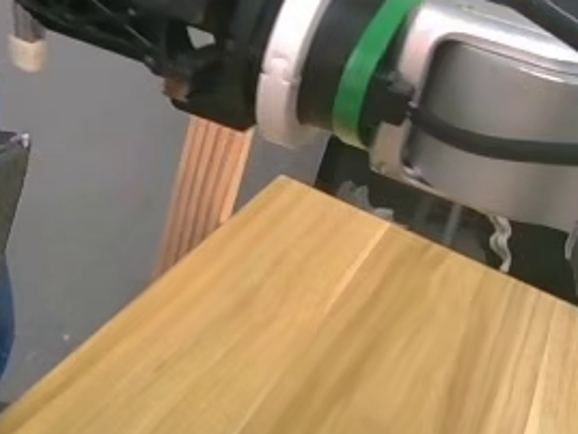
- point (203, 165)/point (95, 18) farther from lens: Point (203, 165).
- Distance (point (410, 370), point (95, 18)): 0.35 meters.
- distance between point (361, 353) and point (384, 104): 0.33 meters.
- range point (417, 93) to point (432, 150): 0.02 meters.
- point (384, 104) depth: 0.24 meters.
